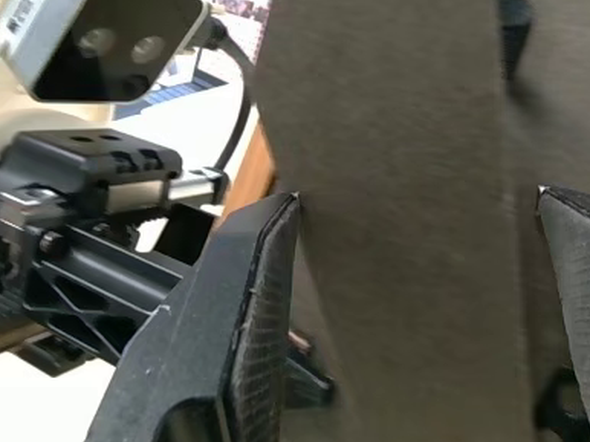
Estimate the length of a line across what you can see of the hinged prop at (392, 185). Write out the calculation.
True span ≈ 3.4 cm
Edges: (302, 194), (505, 176)
Span in pixels = √((505 - 302)² + (194 - 176)²) = 204 px
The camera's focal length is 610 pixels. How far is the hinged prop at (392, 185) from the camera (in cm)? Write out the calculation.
Distance = focal length · true span / span in pixels = 610 · 3.4 / 204 = 10.2 cm
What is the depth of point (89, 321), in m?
0.13
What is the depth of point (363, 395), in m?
0.12
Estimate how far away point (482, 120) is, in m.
0.10
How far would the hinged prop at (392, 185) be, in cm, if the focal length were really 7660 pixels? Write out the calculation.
Distance = focal length · true span / span in pixels = 7660 · 3.4 / 204 = 127.7 cm
